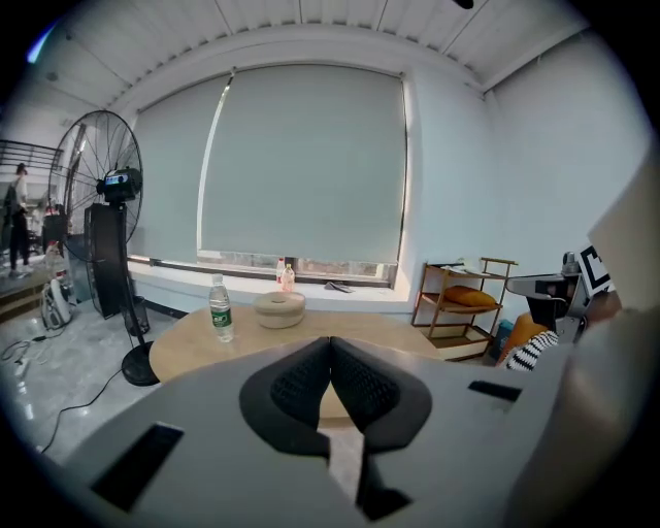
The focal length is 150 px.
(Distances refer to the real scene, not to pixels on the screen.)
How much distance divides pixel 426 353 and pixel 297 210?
1.259 meters

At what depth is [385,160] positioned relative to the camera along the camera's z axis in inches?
48.10

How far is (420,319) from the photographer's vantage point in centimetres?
118.9

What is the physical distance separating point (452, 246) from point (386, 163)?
0.925 metres

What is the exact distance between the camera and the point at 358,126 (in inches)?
45.61

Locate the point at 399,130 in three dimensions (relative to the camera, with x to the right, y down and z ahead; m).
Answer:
(0.658, -1.238, 1.176)

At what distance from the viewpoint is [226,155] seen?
44.87 inches

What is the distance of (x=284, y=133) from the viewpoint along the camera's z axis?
1.140 metres

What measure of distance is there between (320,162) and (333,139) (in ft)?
0.831

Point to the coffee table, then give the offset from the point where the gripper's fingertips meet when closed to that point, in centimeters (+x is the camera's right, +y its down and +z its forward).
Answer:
(196,340), offset (-49.7, 24.4, 31.5)

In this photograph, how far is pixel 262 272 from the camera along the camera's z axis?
1.447m

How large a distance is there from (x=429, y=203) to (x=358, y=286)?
0.951 metres

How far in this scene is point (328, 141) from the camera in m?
1.174

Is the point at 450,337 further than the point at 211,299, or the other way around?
the point at 450,337

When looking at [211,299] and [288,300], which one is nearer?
[211,299]

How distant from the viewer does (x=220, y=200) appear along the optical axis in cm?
120.7

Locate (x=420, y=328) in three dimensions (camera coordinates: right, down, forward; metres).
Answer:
(0.773, 0.601, 1.182)

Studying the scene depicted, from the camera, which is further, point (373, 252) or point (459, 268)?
point (373, 252)
